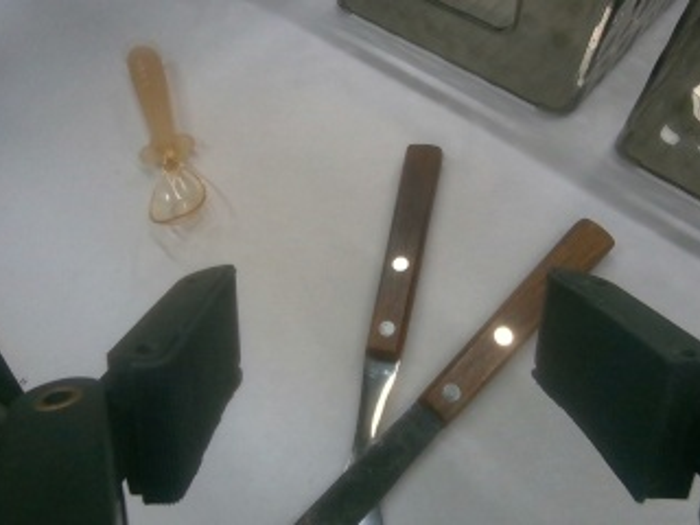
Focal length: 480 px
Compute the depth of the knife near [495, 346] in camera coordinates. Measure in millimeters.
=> 170 mm.
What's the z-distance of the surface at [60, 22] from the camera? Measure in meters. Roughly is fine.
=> Maybe 0.30 m.
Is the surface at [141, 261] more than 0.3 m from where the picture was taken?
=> no
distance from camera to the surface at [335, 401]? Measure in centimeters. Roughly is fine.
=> 18 cm.
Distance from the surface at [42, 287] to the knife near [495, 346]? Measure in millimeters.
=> roughly 196 mm
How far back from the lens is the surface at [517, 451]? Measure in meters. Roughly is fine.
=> Close to 0.16 m.
